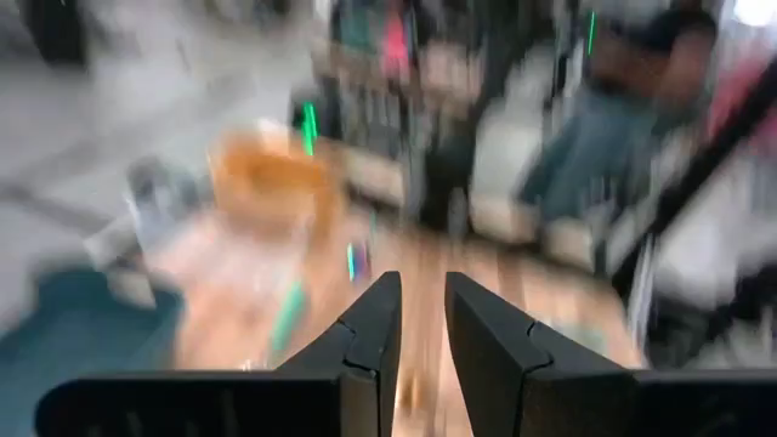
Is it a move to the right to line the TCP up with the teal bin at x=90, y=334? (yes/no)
No.
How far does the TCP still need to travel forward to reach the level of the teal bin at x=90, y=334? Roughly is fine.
23 centimeters.
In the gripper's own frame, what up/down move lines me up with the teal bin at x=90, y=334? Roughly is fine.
19 centimeters down.
